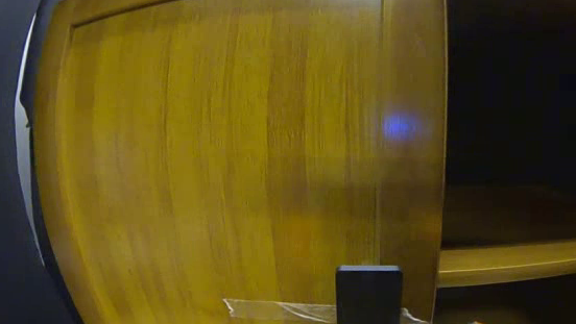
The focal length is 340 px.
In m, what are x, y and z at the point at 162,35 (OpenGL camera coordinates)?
(-0.072, 0.075, -0.160)

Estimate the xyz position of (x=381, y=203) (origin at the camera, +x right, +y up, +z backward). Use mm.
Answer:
(45, -23, -156)

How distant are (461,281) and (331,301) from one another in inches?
3.07

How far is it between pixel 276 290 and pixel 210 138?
0.338 feet

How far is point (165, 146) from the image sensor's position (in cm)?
17.5

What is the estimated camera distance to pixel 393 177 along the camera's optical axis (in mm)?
153

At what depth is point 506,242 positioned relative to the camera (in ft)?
0.62

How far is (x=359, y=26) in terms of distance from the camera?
0.484 ft

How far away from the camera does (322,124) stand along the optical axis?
0.16m

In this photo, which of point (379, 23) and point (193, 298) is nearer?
point (379, 23)

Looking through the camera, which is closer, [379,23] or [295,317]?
[379,23]

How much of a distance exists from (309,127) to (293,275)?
0.304 feet

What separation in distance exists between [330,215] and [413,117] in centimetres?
7.0

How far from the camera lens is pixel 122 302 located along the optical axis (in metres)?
0.21

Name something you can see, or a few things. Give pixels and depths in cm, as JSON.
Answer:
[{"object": "bare shelf", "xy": [559, 250], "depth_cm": 15.6}]

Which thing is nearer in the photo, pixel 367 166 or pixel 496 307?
pixel 367 166

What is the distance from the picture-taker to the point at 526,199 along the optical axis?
0.30 meters

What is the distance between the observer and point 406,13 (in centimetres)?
14.0
